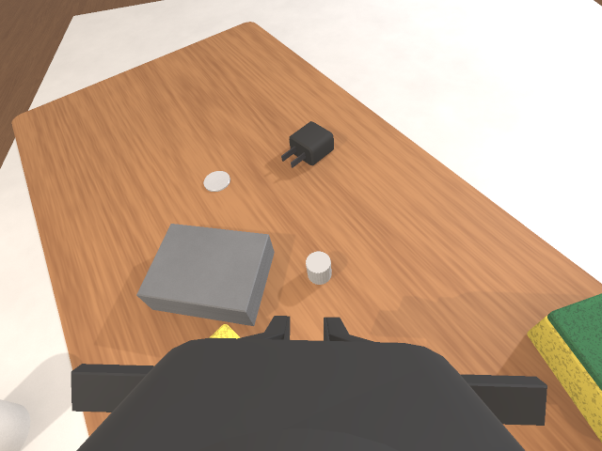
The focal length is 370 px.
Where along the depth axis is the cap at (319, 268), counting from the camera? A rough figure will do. The estimated depth of the cap at (319, 268) from the camera is 10 inches.
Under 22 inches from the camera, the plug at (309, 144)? yes
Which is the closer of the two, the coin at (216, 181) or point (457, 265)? Between the coin at (216, 181) and point (457, 265), the one more in the foreground is point (457, 265).
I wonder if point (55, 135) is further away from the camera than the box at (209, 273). yes
